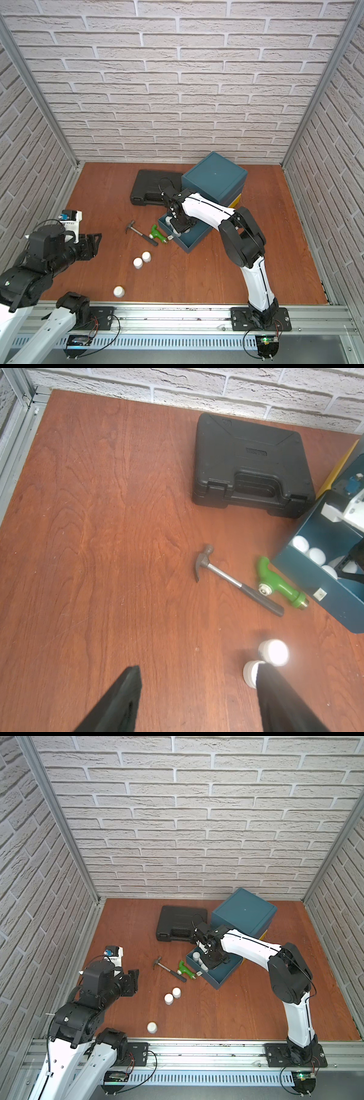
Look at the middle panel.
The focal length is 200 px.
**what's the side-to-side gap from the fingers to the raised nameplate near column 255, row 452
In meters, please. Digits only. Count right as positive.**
+0.108

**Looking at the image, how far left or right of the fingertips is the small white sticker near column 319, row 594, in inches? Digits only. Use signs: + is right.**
+7.9

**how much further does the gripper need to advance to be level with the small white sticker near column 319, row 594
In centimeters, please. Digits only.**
21.6

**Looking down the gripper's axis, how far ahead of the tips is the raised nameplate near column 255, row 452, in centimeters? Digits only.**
37.9

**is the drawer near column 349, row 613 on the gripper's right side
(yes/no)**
Yes.

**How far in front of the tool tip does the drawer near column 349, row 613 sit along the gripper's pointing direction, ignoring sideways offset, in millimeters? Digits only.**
194

